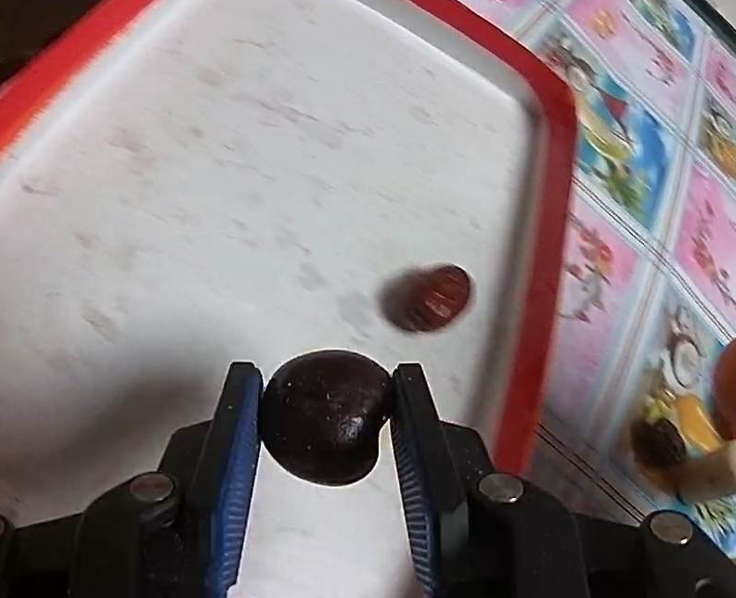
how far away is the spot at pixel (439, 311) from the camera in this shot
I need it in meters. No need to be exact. 0.20m or so.
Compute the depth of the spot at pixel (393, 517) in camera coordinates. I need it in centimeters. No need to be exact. Close to 18cm.
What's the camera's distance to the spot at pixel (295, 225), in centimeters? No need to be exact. 21cm, roughly.
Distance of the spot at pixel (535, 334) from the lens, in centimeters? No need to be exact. I'd estimate 21cm.
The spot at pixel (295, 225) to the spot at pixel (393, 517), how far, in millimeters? Around 111mm.
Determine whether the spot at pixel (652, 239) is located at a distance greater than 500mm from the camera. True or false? false
